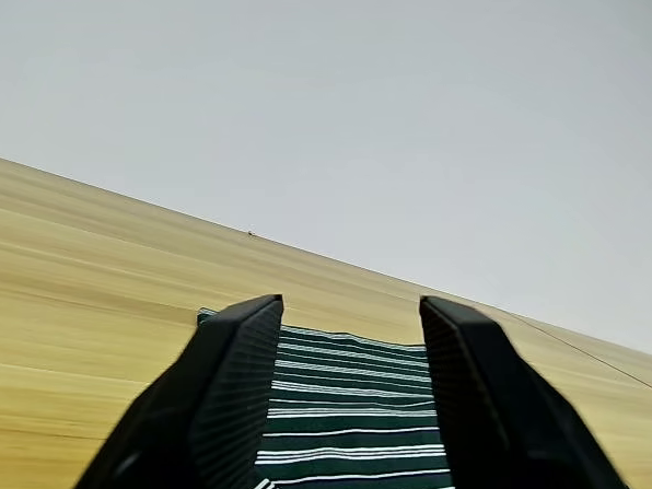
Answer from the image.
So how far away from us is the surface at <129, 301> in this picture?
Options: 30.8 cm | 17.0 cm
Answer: 30.8 cm
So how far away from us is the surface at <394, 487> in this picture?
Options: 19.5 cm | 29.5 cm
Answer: 19.5 cm
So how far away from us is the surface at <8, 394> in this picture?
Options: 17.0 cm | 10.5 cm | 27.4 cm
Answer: 17.0 cm
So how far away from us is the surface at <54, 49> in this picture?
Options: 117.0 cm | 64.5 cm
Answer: 64.5 cm
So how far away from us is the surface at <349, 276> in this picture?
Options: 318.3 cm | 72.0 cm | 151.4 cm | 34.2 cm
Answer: 72.0 cm
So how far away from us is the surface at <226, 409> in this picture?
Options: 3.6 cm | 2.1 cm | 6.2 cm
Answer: 6.2 cm
